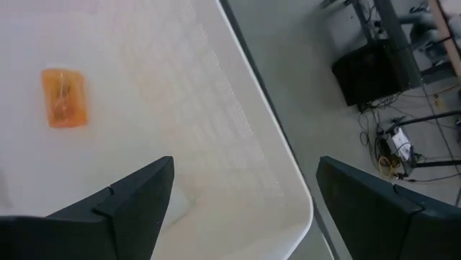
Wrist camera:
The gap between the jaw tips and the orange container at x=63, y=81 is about 285 millimetres.
